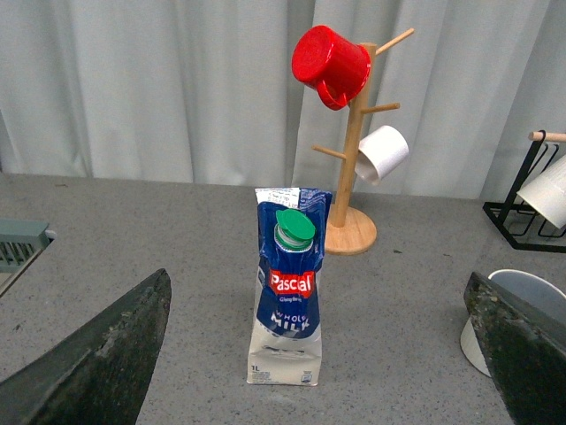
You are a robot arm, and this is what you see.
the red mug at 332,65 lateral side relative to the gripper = right
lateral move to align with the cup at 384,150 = right: 14 cm
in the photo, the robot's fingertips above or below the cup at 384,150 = below
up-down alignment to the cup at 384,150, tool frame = down: 10 cm
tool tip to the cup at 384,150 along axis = 41 cm
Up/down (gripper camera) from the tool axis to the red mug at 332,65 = up
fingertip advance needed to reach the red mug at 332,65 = 34 cm
